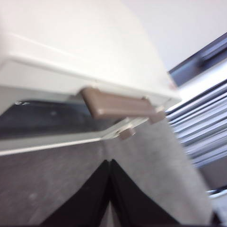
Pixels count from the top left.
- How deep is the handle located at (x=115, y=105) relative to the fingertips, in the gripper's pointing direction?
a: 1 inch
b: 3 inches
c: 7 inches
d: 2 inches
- b
